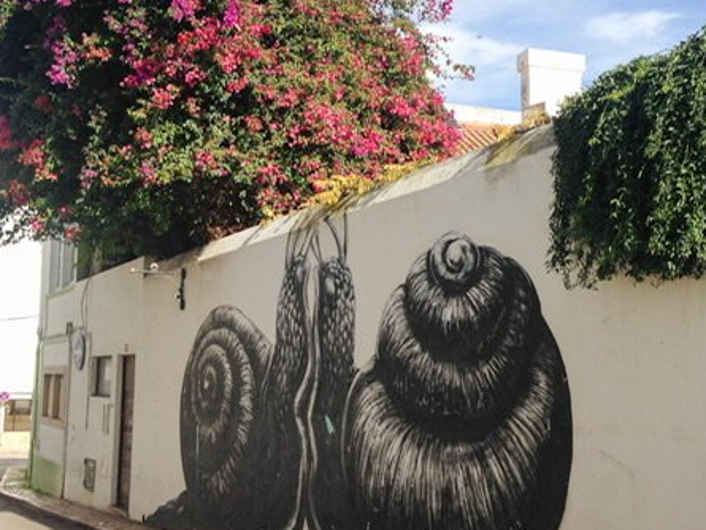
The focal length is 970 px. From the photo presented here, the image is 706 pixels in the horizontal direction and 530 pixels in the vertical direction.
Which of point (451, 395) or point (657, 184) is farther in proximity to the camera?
point (451, 395)

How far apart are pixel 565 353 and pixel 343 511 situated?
10.8ft

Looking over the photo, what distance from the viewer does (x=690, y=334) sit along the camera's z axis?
5426 mm

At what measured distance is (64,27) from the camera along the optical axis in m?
11.9

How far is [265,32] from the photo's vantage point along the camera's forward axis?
454 inches

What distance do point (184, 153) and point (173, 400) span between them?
3.57 meters

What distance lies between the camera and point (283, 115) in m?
11.6

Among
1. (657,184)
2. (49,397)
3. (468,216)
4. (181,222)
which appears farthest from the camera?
(49,397)

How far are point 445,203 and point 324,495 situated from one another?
315cm

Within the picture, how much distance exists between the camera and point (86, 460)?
1666cm

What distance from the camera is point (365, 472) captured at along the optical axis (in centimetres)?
847

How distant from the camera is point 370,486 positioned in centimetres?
838

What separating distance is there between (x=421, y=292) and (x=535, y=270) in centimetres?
145

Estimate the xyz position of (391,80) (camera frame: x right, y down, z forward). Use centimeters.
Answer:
(51, -248, 1301)

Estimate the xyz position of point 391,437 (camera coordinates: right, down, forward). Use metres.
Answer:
(0.32, 1.44, 8.16)

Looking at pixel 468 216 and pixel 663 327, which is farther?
pixel 468 216

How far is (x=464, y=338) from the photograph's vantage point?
7.32 m

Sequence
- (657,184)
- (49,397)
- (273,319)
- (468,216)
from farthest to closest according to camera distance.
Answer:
(49,397) → (273,319) → (468,216) → (657,184)

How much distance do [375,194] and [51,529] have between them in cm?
815

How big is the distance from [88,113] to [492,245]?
22.2 ft

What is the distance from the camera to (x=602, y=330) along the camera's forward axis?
606 centimetres

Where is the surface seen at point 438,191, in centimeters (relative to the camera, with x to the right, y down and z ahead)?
(69, -60, 784)

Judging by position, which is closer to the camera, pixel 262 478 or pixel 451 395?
pixel 451 395
